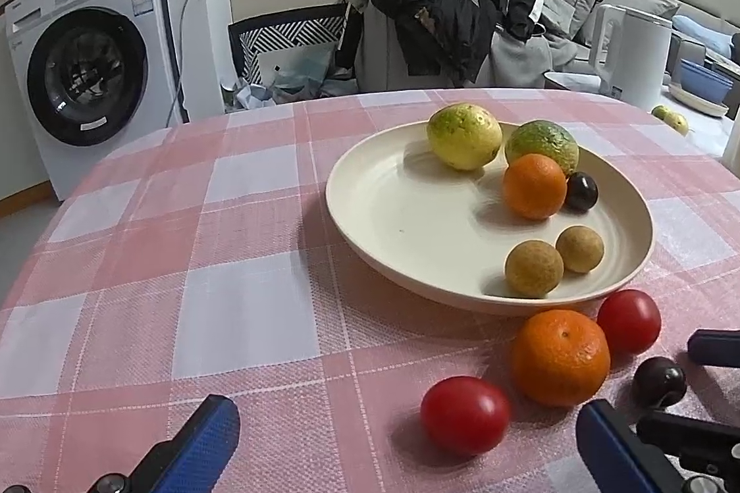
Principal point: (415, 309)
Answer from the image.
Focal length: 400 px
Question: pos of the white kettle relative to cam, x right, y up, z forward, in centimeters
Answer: (48.9, 46.2, 68.2)

